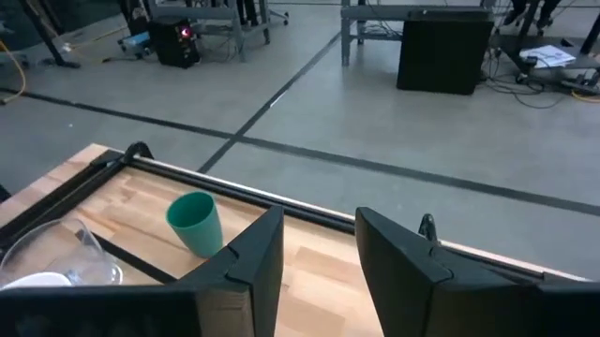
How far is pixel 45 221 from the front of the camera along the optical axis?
0.629 metres

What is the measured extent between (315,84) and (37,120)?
2627mm

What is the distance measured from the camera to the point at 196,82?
3.138 metres

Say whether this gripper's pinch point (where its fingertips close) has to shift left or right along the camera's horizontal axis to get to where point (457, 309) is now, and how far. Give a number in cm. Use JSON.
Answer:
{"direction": "right", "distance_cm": 1.8}

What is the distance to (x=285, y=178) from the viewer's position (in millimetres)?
1908

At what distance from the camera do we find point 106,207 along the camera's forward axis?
0.656 meters

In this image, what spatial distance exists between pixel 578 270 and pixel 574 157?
2.682 feet

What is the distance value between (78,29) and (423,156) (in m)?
5.632

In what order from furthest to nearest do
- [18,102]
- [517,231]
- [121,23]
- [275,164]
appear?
[121,23] → [18,102] → [275,164] → [517,231]

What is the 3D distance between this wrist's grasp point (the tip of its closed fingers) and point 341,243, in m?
0.440

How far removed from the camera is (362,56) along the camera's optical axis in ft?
10.476

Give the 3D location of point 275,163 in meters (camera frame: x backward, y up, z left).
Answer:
(-2.025, 0.021, 0.153)

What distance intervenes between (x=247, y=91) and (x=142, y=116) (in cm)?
95.5

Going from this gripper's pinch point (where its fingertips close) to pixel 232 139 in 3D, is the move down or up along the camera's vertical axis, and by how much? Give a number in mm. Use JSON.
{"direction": "up", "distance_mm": 217}

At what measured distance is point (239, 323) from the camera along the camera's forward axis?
0.151ft

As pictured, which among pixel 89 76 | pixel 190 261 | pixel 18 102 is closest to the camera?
pixel 190 261

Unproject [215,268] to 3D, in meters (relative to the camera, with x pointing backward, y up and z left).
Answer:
(-0.063, -0.021, 0.017)

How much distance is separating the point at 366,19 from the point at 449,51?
2.614 feet

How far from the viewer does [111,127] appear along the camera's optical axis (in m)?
2.609

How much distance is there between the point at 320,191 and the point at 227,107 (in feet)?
4.414

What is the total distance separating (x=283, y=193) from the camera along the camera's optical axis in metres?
1.806

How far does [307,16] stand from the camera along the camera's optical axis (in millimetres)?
4491

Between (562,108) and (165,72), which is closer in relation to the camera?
(562,108)

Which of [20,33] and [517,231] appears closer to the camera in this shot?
[517,231]

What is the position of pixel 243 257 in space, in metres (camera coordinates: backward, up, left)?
(-0.067, -0.020, 0.012)

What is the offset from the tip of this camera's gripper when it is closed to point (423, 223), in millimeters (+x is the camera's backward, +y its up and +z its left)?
(-410, -78, -201)

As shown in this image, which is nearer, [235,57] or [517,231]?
[517,231]
